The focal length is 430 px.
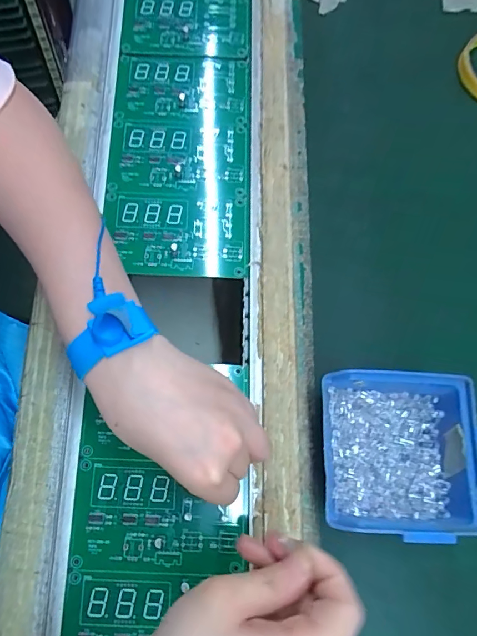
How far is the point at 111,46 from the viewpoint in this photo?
1.470ft

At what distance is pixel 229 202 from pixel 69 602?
0.344 meters

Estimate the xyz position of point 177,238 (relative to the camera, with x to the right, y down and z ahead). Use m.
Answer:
(-0.057, -0.064, 0.379)

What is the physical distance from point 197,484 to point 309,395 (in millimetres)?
132

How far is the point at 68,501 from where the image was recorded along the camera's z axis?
28.0 cm

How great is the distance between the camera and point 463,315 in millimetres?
394

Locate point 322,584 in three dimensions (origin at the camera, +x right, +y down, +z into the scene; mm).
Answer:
(40, 135, 204)

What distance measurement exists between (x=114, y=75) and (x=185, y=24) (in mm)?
97

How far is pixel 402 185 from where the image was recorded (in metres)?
0.446

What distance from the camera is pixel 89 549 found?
27.6 centimetres

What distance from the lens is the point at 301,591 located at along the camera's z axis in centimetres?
20.3

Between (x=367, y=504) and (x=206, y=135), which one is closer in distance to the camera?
(x=367, y=504)

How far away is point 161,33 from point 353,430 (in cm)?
43.4

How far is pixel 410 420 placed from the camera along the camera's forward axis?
322 millimetres

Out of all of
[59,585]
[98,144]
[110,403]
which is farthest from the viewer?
[98,144]

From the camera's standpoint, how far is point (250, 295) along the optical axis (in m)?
0.367

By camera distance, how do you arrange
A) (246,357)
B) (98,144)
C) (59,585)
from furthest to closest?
(98,144), (246,357), (59,585)

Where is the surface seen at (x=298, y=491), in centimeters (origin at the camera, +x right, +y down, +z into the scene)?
(4.0, 12.8, 30.2)

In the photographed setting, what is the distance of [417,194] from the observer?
1.467 ft

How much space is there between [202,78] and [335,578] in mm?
450

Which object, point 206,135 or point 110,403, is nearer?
point 110,403

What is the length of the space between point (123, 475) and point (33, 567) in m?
0.085

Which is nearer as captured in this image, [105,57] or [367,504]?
[367,504]
